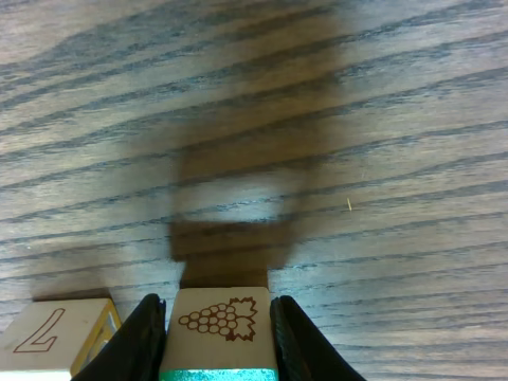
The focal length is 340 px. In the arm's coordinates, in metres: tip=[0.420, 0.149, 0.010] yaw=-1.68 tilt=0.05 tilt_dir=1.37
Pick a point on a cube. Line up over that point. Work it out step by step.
Cube: at (219, 347)
Going straight down, the gripper lands at: (228, 314)
Offset right in the image: about -0.001 m
Offset up in the image: about 0.002 m
Image right, in the arm's axes = (cos(yaw), sin(yaw)) = (cos(-1.68), sin(-1.68)) = (-0.109, -0.994)
Image up, in the arm's axes = (-sin(yaw), cos(yaw)) = (0.994, -0.109)
Move = offset right * image right + offset up * image up = -0.001 * (-0.109, -0.994) + 0.002 * (0.994, -0.109) = (0.002, 0.001) m
Goal = tip + move = (0.420, 0.149) + (0.002, 0.001) = (0.422, 0.150) m
Length of the move = sqrt(0.002^2 + 0.001^2) = 0.002 m
Lined up before moving (within 0.02 m)? 0.002 < 0.02, so yes
